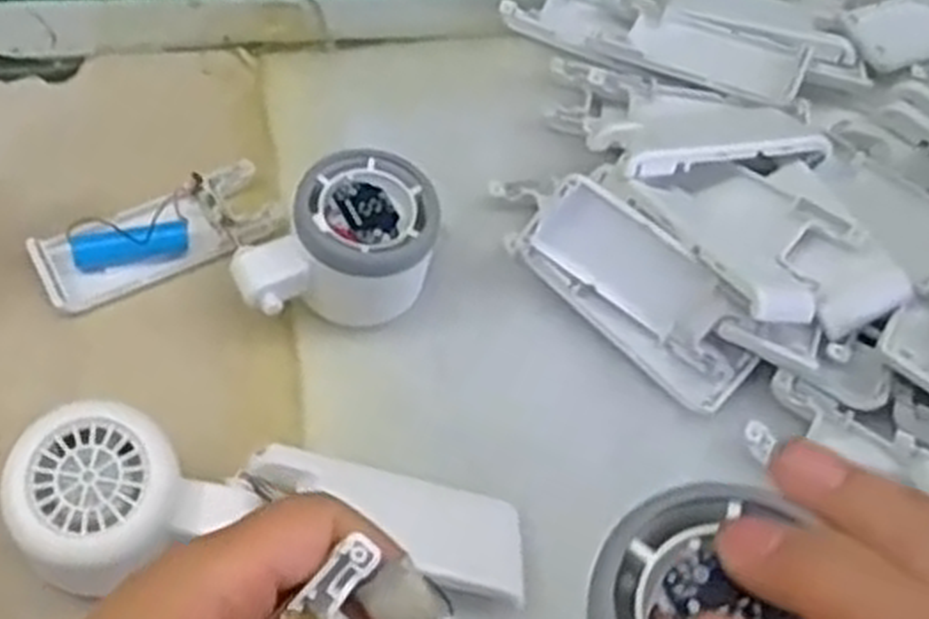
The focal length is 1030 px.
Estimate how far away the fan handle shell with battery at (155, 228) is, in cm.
45.0
